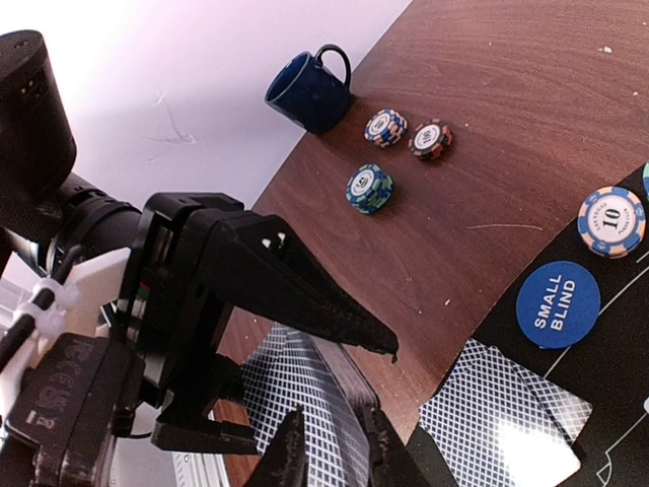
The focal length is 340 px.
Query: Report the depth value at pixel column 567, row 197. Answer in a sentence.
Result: That's 0.177 metres.
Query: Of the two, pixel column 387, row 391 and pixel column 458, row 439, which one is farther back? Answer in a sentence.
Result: Pixel column 387, row 391 is more distant.
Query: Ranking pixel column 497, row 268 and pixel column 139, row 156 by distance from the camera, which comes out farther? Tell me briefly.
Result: Looks like pixel column 139, row 156.
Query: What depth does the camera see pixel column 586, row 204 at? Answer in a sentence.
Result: It's about 0.154 metres away.
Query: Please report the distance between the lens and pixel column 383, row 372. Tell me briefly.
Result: Looks like 0.227 metres.
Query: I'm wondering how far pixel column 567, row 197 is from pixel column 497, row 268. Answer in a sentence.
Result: My estimate is 0.064 metres.
